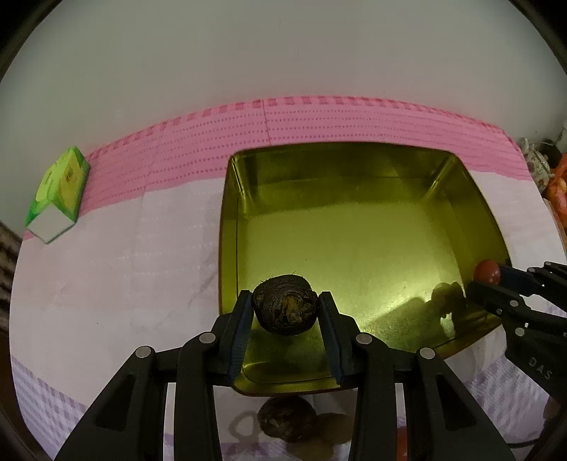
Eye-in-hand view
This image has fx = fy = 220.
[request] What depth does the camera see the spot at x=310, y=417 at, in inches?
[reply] 4.2 in.
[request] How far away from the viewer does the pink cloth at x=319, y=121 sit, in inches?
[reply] 10.2 in.
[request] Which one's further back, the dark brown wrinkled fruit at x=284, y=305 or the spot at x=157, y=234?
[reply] The spot at x=157, y=234.
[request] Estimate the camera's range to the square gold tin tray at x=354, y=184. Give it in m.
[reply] 0.207 m.
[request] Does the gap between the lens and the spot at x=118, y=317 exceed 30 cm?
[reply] No.
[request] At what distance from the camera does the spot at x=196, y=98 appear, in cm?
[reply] 26.2 cm.
